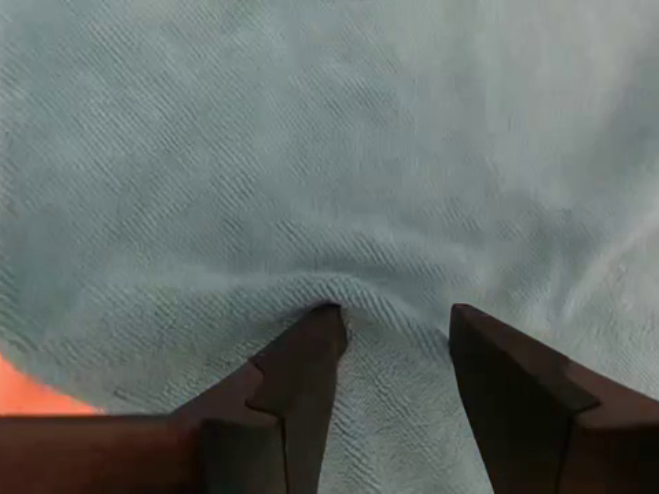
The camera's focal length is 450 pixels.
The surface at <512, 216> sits 4.8 in from the camera.
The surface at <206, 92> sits 4.3 in from the camera.
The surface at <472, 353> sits 3.5 in from the camera.
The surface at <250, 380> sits 2.7 in from the camera.
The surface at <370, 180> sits 4.5 in from the camera.
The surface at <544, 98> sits 5.0 in from the camera.
